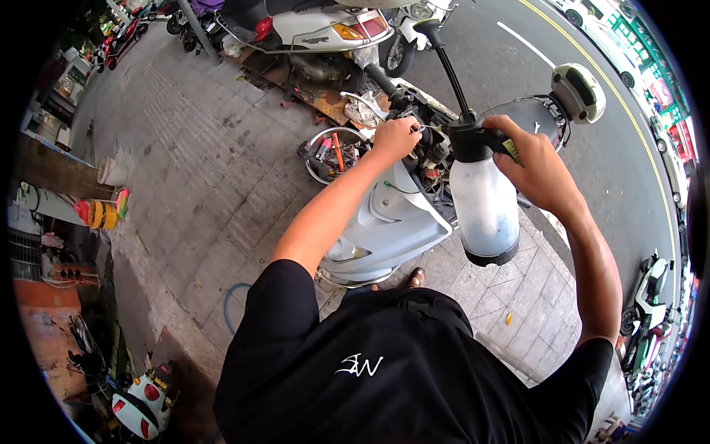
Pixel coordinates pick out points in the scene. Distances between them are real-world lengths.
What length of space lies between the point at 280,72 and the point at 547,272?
9.363 ft

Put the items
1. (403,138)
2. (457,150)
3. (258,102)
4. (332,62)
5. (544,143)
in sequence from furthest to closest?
(258,102)
(332,62)
(403,138)
(457,150)
(544,143)

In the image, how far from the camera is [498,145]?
244mm

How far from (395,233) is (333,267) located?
1.058 feet

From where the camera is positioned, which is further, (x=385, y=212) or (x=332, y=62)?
(x=332, y=62)

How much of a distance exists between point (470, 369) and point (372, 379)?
0.12 metres

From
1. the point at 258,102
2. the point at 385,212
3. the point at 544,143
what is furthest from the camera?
the point at 258,102

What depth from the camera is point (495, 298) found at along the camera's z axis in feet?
4.63

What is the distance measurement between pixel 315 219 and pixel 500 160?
27.8 centimetres

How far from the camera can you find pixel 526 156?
0.641ft

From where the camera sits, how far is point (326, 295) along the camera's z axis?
134.4 cm

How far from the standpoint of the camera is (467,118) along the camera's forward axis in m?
0.28

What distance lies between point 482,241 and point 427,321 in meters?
0.17

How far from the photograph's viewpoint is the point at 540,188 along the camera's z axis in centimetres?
18.4

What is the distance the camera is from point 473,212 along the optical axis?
34.6 centimetres

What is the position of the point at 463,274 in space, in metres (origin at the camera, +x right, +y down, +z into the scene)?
(0.728, 0.364, 1.422)

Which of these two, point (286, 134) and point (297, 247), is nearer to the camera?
point (297, 247)

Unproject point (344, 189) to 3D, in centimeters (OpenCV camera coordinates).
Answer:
(-2.2, -5.3, 37.5)

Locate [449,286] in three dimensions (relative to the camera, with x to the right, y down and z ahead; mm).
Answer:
(596, 425, 1356)

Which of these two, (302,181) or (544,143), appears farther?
(302,181)

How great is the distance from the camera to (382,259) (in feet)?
2.50

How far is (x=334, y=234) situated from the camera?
37.9 cm

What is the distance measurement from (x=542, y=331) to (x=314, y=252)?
2.25m
